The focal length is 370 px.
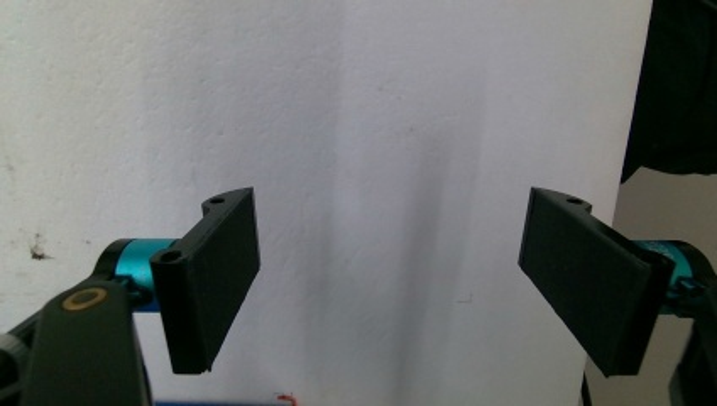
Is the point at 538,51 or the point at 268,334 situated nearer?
the point at 538,51

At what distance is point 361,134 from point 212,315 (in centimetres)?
9.8

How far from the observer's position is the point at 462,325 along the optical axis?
0.176 m

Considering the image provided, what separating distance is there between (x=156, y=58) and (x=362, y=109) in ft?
0.277

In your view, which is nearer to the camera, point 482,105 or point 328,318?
point 482,105

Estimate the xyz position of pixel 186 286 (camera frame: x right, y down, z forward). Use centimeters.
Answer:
(-3.1, 1.5, 6.5)

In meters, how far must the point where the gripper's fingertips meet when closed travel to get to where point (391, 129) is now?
0.053

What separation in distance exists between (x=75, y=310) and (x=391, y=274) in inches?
4.97

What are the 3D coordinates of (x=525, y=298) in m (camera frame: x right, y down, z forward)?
(0.078, 0.045, 0.171)

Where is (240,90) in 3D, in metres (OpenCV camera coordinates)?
(-0.048, -0.046, 0.148)

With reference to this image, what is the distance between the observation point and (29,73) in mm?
148

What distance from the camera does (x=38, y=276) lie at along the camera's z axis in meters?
0.173

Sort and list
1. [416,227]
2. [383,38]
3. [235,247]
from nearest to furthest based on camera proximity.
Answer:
[235,247] → [383,38] → [416,227]

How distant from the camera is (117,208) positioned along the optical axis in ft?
0.535

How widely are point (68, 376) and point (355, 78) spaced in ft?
0.417

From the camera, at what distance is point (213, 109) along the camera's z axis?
15.0cm

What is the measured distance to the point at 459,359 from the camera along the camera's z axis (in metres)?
0.182

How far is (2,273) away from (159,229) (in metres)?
0.082

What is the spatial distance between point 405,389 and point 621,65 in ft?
0.575

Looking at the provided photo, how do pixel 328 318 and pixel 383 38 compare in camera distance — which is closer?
pixel 383 38

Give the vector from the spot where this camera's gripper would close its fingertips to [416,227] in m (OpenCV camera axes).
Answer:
(0.016, 0.003, 0.049)

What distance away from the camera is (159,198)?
0.161m

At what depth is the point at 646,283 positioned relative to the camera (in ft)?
0.209

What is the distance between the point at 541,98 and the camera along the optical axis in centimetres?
14.6

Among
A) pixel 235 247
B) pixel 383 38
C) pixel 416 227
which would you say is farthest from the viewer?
pixel 416 227

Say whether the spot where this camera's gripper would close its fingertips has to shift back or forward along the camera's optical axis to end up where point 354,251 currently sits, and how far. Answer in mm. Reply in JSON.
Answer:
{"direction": "forward", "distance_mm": 53}

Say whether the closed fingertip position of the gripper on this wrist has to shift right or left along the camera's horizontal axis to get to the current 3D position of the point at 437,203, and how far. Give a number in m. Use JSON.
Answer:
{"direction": "right", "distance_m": 0.024}
